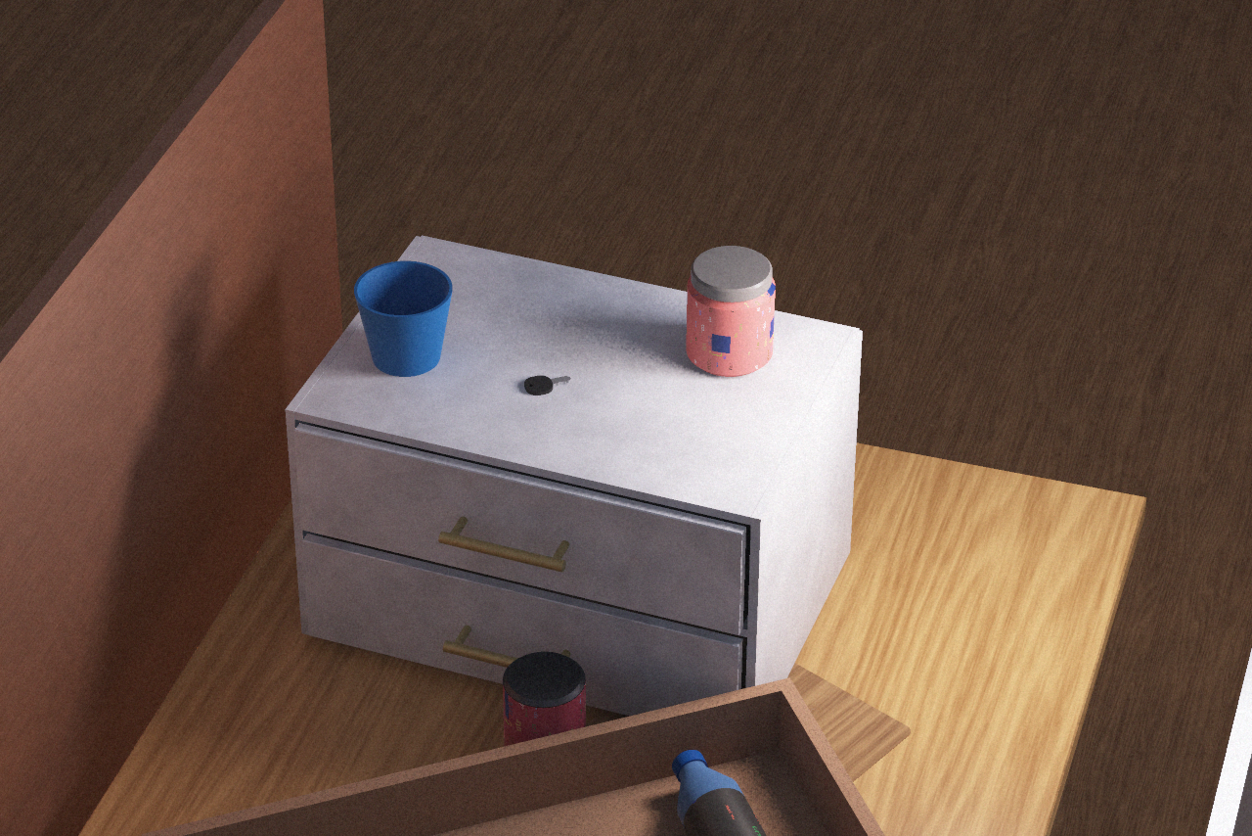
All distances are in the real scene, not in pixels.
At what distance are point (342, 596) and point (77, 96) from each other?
94.35 inches

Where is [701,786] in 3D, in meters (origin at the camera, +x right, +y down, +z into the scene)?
(0.067, 0.323, 2.912)

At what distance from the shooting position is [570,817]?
296.4cm

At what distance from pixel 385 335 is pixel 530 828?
1.522ft

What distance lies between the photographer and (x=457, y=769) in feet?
9.55

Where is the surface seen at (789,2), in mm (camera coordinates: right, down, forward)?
(275, -696, 5563)

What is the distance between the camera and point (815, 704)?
3090 mm

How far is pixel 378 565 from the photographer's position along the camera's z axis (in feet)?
10.05

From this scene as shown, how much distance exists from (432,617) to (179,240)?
419 millimetres

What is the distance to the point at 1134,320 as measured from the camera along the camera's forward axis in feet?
15.84

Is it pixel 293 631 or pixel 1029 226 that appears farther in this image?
pixel 1029 226

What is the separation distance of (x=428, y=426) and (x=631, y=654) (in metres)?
0.28

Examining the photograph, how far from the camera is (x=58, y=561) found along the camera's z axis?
2.92 m

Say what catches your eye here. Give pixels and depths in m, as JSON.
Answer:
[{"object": "cup", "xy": [404, 315], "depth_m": 2.994}, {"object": "key", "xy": [543, 384], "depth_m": 3.034}]

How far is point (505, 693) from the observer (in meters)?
2.95

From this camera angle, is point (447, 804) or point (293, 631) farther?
point (293, 631)

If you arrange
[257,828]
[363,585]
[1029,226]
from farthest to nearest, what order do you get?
1. [1029,226]
2. [363,585]
3. [257,828]

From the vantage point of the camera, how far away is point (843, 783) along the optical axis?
2896 millimetres
